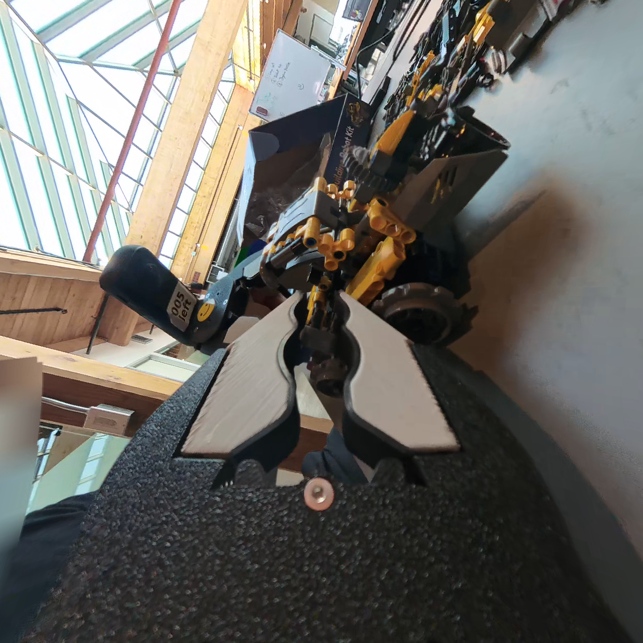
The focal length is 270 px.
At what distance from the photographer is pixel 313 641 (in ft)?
0.119

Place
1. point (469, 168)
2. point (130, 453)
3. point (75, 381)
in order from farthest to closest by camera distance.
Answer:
point (75, 381) → point (469, 168) → point (130, 453)

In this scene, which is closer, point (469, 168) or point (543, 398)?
point (543, 398)

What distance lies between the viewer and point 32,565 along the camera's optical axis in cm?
23.5

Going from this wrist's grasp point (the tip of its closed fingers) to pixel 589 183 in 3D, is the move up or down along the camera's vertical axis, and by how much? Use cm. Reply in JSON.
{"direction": "up", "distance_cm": 3.3}

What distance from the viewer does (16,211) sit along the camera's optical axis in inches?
159.96

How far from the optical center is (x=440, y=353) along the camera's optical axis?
13.2 cm

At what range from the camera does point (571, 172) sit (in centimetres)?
10.0

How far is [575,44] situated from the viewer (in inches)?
4.65

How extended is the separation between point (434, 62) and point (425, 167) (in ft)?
0.828

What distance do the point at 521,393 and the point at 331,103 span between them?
0.574m

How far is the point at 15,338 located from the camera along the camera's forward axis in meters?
3.426

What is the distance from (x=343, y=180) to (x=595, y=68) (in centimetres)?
37.3

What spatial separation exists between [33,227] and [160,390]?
5496 millimetres

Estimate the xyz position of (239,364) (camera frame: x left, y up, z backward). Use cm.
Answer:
(2.7, -1.4, -8.8)

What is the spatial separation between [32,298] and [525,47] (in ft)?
16.798

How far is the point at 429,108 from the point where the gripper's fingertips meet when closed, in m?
0.208

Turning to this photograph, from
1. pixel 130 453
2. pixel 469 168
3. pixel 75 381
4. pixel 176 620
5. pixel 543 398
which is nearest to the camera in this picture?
pixel 176 620

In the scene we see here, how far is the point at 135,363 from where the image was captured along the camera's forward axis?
444.9 cm

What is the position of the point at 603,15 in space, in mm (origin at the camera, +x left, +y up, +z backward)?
(-115, 124, -110)

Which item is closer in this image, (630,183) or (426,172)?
(630,183)

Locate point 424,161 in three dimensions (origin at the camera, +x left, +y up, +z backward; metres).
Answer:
(-0.044, 0.068, -0.115)

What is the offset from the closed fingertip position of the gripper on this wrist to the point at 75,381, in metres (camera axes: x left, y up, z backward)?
(0.801, -0.210, -0.728)

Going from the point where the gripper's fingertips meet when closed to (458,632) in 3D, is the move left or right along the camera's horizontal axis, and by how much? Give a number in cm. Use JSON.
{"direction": "right", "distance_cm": 1.9}

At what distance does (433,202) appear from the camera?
11.8 centimetres

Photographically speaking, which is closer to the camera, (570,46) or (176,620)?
(176,620)

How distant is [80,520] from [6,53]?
727.7 centimetres
